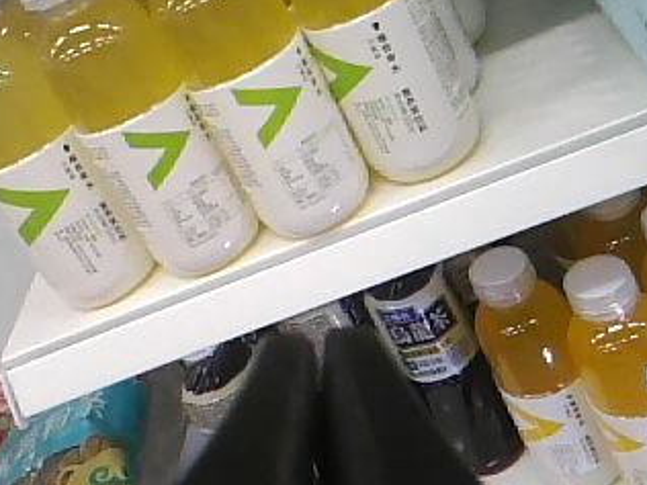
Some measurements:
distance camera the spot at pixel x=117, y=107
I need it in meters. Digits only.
0.50
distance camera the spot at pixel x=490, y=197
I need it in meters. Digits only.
0.52
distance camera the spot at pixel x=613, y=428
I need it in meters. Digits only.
0.63
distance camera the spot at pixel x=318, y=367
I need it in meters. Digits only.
0.11
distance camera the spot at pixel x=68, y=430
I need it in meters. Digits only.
0.86
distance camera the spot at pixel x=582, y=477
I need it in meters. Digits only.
0.70
